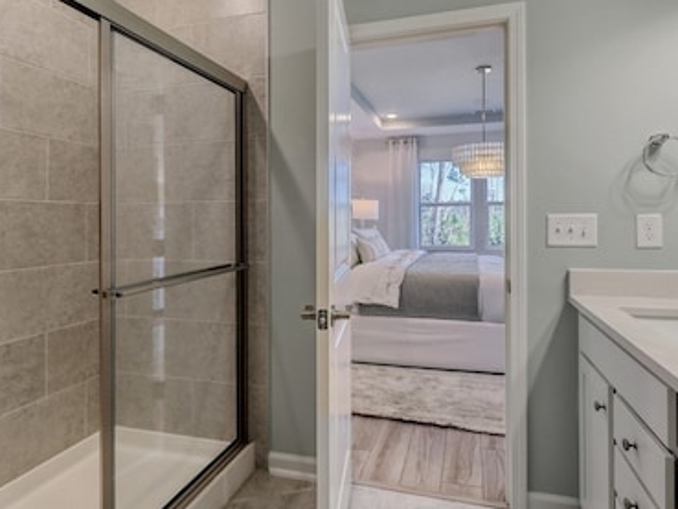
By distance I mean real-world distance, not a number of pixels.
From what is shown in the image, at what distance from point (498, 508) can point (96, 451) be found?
76.4 inches

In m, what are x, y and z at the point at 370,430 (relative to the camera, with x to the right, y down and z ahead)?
(0.18, 0.96, 2.56)

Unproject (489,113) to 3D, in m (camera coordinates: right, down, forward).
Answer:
(2.04, -1.93, 5.69)

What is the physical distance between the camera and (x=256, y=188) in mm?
2133

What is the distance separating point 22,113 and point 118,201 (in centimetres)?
90

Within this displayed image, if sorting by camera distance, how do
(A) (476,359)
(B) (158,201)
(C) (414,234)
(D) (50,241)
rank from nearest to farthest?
(B) (158,201) → (D) (50,241) → (A) (476,359) → (C) (414,234)

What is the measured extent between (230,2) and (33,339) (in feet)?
5.85

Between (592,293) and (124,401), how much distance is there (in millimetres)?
1744

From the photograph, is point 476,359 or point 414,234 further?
point 414,234

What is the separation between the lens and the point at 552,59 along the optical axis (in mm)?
1663

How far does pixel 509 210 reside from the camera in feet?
5.80

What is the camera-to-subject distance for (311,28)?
1.98 metres

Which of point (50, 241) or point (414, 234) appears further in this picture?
point (414, 234)

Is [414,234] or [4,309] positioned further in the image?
[414,234]

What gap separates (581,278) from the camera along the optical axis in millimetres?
1709

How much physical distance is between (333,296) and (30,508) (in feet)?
5.48

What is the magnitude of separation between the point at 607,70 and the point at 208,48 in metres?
1.79

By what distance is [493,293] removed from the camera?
3.31m

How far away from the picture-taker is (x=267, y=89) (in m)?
2.07

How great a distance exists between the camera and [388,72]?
166 inches

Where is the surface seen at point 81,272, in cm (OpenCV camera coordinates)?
(-125, 7, 224)

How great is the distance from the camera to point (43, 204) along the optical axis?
2032 mm

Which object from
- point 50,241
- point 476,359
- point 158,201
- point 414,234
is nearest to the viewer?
point 158,201
